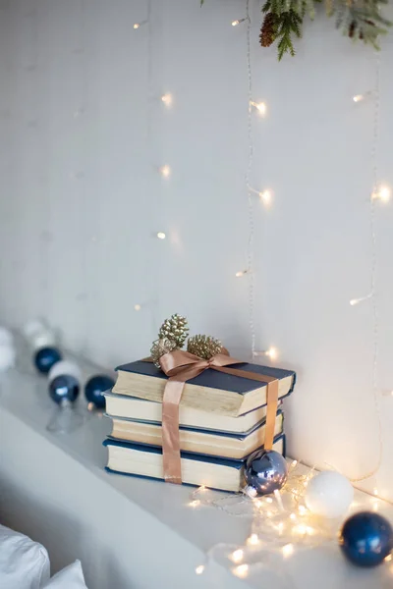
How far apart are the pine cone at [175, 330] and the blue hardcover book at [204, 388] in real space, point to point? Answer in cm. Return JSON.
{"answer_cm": 14.1}

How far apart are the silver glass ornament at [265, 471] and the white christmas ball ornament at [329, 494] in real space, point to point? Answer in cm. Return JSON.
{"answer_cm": 8.6}

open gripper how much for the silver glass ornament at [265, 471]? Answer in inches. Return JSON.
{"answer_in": 2.1}

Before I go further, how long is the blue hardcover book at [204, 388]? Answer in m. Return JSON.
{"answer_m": 0.219}

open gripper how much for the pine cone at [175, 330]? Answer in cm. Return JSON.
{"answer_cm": 4.2}

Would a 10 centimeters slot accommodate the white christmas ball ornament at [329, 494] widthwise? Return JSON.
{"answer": true}

